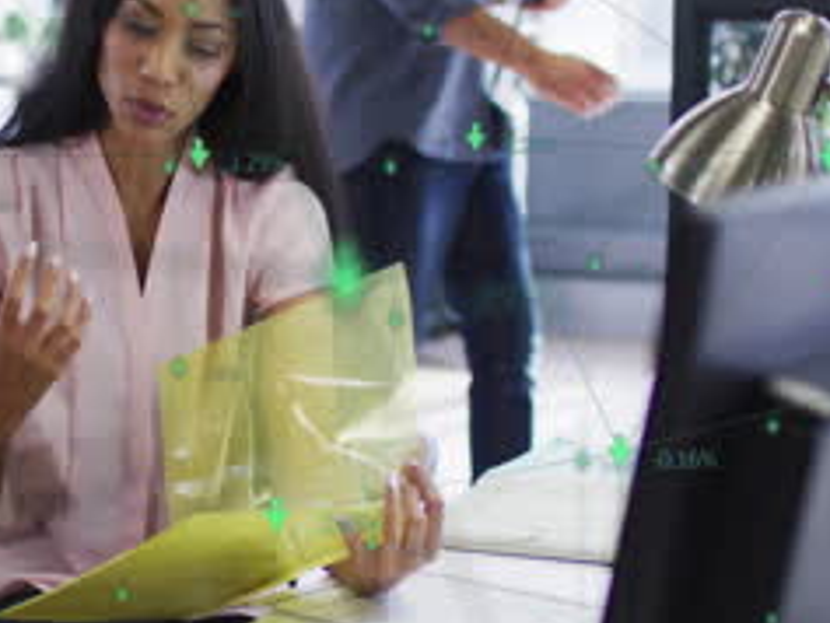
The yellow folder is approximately 0.2 m in width.
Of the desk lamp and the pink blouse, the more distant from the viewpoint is the pink blouse.
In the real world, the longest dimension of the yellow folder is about 0.4 m.
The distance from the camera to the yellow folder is 2.4 m.
